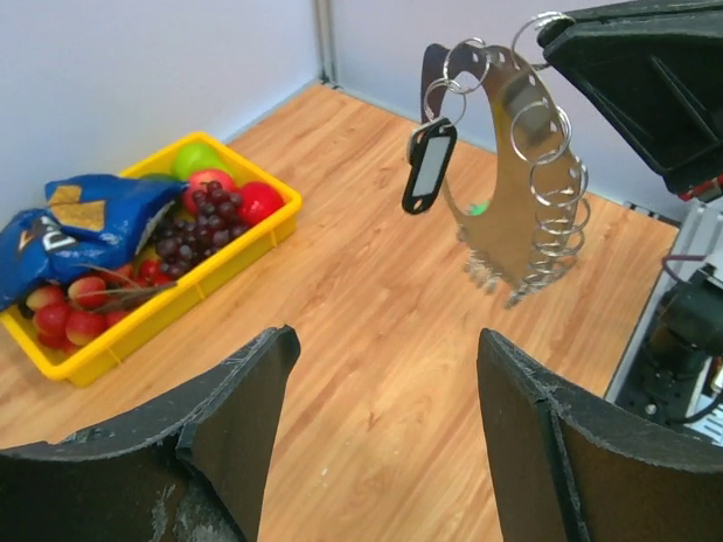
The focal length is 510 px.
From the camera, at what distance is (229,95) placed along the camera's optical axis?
883 millimetres

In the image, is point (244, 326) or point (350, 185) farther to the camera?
point (350, 185)

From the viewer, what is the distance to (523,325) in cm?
63.2

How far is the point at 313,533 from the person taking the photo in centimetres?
48.9

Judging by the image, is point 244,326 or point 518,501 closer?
point 518,501

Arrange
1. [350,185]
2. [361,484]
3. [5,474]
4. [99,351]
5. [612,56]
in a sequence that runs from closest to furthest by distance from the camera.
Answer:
[5,474] < [612,56] < [361,484] < [99,351] < [350,185]

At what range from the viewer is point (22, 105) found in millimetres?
629

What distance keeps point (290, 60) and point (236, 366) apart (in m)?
0.953

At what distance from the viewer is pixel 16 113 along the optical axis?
2.060 feet

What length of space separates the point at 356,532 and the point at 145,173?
1.925 feet

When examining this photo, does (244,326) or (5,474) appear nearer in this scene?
(5,474)

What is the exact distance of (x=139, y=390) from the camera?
1.953 feet

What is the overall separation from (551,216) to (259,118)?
32.40 inches

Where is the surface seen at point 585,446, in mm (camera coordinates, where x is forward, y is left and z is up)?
(72, -33, -26)

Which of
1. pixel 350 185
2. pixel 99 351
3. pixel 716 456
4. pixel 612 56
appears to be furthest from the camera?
pixel 350 185

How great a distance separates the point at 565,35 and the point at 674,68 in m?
0.043

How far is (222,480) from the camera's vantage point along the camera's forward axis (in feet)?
0.301

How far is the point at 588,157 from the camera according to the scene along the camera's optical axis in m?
0.823

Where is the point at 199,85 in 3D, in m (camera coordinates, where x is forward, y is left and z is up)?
(0.824, 0.259, 0.297)

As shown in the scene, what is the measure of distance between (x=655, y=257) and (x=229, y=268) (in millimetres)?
593

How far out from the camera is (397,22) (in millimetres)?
888

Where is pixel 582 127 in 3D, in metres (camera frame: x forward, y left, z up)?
(0.798, -0.356, 0.231)

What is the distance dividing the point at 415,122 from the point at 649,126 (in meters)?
0.750
